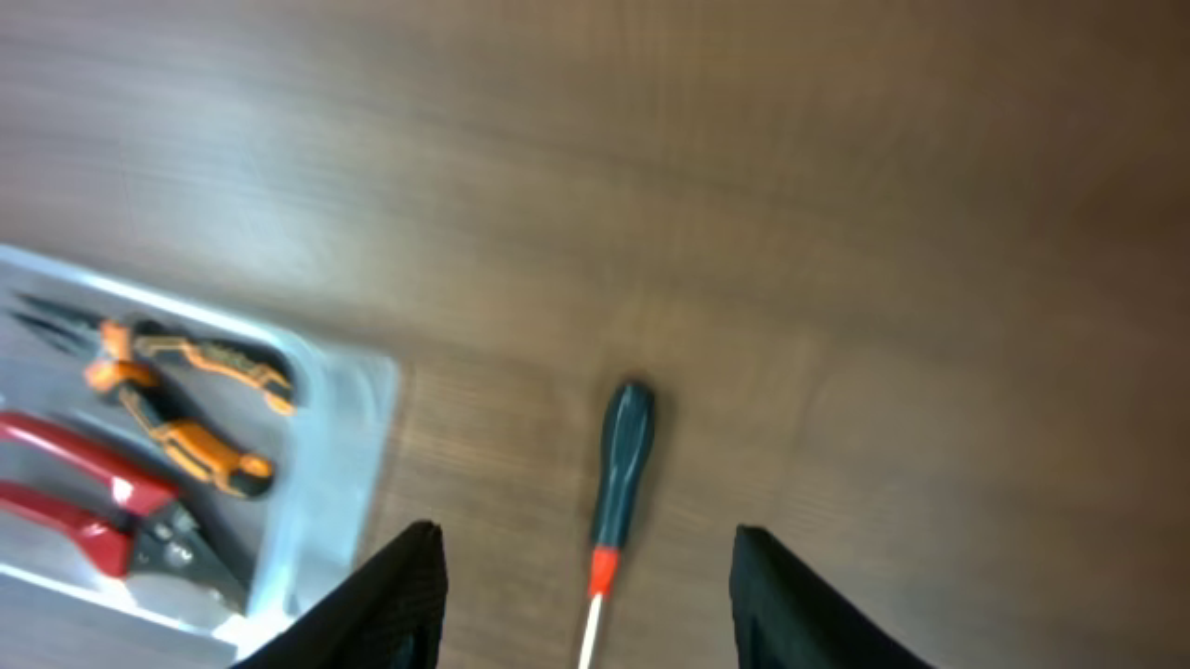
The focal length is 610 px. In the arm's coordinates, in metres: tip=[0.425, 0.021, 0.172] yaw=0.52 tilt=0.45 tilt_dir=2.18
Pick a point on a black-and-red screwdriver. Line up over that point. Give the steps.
Black-and-red screwdriver: at (629, 409)
Where the gripper would land: (608, 416)
Gap right in the image ≈ 0.010 m
Gap up in the image ≈ 0.003 m
Image right, in the arm's axes = (cos(yaw), sin(yaw)) = (cos(0.52), sin(0.52)) = (0.868, 0.497)
Image up, in the arm's axes = (-sin(yaw), cos(yaw)) = (-0.497, 0.868)
Move = gap right × image right + gap up × image up = 0.010 × (0.868, 0.497) + 0.003 × (-0.497, 0.868) = (0.007, 0.008) m
New position = tip + move = (0.425, 0.021) + (0.007, 0.008) = (0.432, 0.029) m
Length of the move = √(0.007² + 0.008²) = 0.011 m
Lined up before the move (within 0.02 m)? 0.011 < 0.02, so yes
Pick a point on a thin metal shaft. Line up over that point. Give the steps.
Thin metal shaft: at (597, 601)
Where the gripper would land: (608, 416)
Gap right in the image ≈ -0.004 m
Gap up in the image ≈ -0.088 m
Image right, in the arm's axes = (cos(yaw), sin(yaw)) = (cos(0.52), sin(0.52)) = (0.868, 0.497)
Image up, in the arm's axes = (-sin(yaw), cos(yaw)) = (-0.497, 0.868)
Move = gap right × image right + gap up × image up = -0.004 × (0.868, 0.497) + (-0.088) × (-0.497, 0.868) = (0.040, -0.078) m
New position = tip + move = (0.425, 0.021) + (0.040, -0.078) = (0.465, -0.057) m
Length of the move = √(0.040² + (-0.078)²) = 0.088 m
Lined up before the move (within 0.02 m)? 0.088 ≥ 0.02, so no
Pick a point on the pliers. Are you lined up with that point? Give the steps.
Pliers: at (151, 541)
Where the gripper would land: (608, 416)
Gap right in the image ≈ -0.212 m
Gap up in the image ≈ -0.063 m
Image right, in the arm's axes = (cos(yaw), sin(yaw)) = (cos(0.52), sin(0.52)) = (0.868, 0.497)
Image up, in the arm's axes = (-sin(yaw), cos(yaw)) = (-0.497, 0.868)
Move = gap right × image right + gap up × image up = -0.212 × (0.868, 0.497) + (-0.063) × (-0.497, 0.868) = (-0.153, -0.160) m
New position = tip + move = (0.425, 0.021) + (-0.153, -0.160) = (0.272, -0.139) m
Length of the move = √((-0.153)² + (-0.160)²) = 0.221 m
Lined up (within 0.02 m)? 0.221 ≥ 0.02, so no
